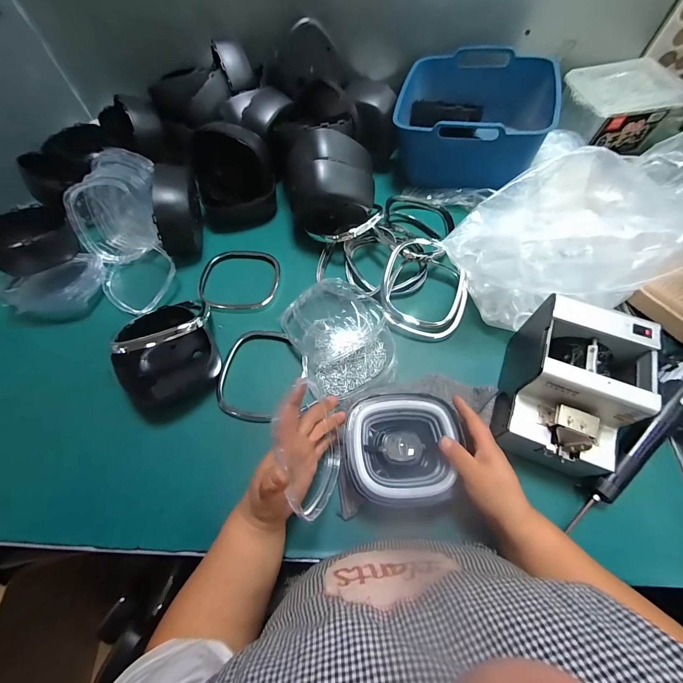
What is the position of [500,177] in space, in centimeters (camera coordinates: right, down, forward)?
(31.6, -32.6, 65.0)

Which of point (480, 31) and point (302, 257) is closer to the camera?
point (302, 257)

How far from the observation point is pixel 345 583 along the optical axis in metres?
0.300

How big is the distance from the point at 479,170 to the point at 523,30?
38.1 centimetres

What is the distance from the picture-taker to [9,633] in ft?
2.182

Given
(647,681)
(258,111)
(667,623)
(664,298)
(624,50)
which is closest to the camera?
(647,681)

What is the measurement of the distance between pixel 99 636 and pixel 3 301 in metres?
0.939

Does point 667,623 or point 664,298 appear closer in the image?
point 667,623

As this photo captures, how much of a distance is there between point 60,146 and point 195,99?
0.312 m

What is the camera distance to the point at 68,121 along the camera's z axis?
86.4 centimetres

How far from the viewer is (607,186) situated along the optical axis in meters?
0.440

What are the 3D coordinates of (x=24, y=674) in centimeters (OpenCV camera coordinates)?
(-69.8, 73.3, 71.9)

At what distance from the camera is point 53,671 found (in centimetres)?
78.5

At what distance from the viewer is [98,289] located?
0.610 m

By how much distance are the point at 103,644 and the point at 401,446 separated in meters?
1.152

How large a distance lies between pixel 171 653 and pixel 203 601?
0.057 meters

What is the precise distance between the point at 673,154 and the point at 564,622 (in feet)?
2.816

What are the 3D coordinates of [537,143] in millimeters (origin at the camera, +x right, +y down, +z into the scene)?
(357, -360, 595)

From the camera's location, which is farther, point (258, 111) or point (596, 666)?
point (258, 111)

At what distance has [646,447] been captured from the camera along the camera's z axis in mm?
430

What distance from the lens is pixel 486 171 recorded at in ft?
2.123

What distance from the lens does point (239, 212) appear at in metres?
0.708

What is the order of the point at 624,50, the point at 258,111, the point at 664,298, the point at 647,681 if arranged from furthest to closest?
the point at 624,50 → the point at 258,111 → the point at 664,298 → the point at 647,681
